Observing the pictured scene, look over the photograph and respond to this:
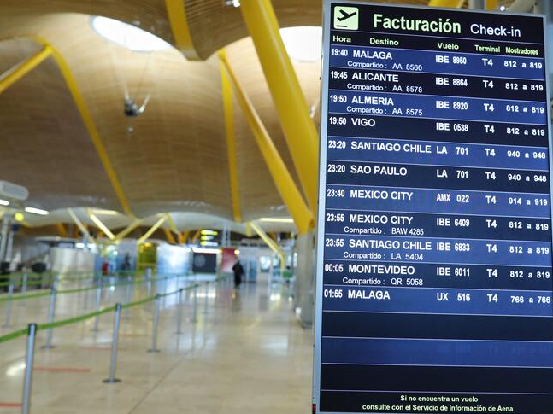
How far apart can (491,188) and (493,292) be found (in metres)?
0.51

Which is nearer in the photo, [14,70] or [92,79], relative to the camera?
[14,70]

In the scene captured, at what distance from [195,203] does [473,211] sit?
44.1m

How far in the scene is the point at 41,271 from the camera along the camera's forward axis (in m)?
26.9

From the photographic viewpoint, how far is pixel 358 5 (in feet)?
8.78

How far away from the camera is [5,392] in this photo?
652 cm

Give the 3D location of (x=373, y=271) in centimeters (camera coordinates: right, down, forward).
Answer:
(46, 31, 241)

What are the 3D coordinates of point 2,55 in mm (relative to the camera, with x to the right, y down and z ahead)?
(-16005, -8849, 30881)

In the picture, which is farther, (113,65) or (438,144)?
(113,65)

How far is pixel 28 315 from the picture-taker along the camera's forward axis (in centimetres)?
1433

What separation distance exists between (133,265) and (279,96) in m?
37.6

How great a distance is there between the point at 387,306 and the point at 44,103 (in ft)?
127

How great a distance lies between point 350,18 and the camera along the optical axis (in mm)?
2670

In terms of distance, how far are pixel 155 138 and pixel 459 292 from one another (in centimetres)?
3844

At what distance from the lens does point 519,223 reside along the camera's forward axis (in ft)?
8.18

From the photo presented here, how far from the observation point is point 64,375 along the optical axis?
752 centimetres

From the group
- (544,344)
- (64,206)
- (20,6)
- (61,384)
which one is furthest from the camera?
(64,206)

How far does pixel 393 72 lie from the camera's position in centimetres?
264

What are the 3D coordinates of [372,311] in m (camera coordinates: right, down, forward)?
(0.44, 0.48, 2.38)

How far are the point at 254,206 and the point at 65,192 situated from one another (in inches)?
625

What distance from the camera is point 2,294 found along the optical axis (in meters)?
21.0

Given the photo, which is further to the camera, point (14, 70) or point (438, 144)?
point (14, 70)

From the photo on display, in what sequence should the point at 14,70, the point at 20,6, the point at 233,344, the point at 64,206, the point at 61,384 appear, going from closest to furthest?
the point at 61,384 < the point at 233,344 < the point at 20,6 < the point at 14,70 < the point at 64,206
